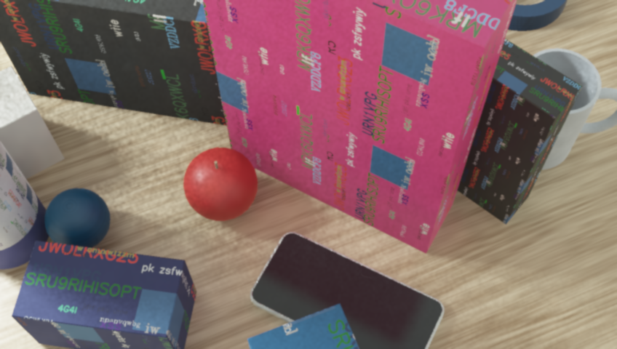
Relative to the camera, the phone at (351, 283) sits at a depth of 74.1 centimetres.
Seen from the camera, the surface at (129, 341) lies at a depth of 67.6 centimetres.
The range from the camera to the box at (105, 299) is 66.7 centimetres.
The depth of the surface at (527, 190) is 75.2 centimetres.
